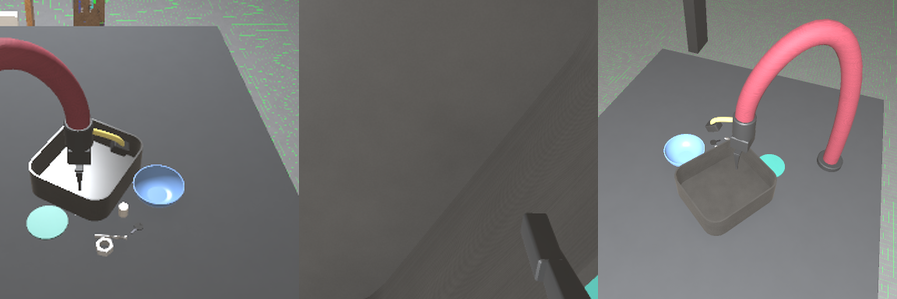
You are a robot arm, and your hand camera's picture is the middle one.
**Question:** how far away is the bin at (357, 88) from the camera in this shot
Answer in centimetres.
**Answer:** 19.8 centimetres from the camera.

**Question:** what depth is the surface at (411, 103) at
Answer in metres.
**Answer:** 0.203 metres or so.

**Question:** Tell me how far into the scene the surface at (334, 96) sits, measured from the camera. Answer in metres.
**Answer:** Close to 0.199 metres.

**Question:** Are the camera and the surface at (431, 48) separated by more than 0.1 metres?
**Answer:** Yes.

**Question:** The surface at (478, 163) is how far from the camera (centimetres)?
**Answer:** About 22.1 centimetres from the camera.

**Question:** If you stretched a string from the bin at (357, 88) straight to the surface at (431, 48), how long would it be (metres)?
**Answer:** Looks like 0.035 metres.

